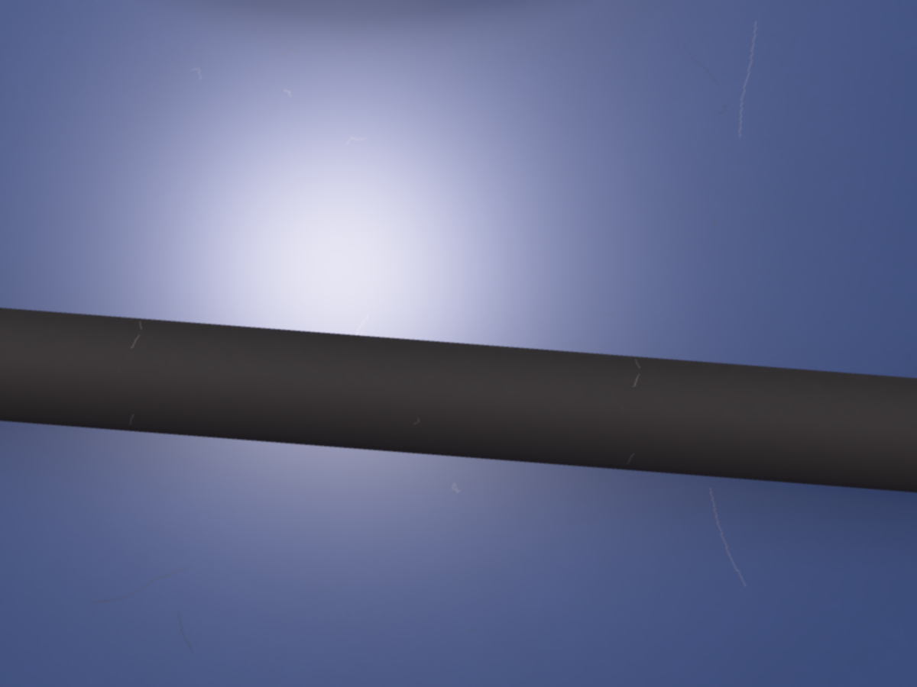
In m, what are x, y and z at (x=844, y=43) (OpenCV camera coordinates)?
(0.088, -0.068, 0.489)

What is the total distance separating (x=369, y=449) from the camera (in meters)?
0.469

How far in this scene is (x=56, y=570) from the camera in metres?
0.481

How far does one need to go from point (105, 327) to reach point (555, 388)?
9.8cm

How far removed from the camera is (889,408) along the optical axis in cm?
45.6

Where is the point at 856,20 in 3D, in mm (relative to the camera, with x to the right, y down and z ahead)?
(91, -74, 490)

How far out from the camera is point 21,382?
46.1cm

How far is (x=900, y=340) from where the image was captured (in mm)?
482

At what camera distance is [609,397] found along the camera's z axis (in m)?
0.457

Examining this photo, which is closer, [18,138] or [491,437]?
[491,437]

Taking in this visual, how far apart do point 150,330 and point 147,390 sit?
0.54 inches

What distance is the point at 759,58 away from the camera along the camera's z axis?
1.606 feet

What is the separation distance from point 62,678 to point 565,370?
0.132 m

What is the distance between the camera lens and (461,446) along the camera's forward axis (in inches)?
18.20

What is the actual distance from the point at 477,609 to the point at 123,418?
0.293 feet

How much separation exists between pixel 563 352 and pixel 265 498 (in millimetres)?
75

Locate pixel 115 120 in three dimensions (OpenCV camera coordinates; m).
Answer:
(-0.078, -0.051, 0.491)

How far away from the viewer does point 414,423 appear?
459 millimetres

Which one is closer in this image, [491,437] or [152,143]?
[491,437]

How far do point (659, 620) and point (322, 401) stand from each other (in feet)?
0.298
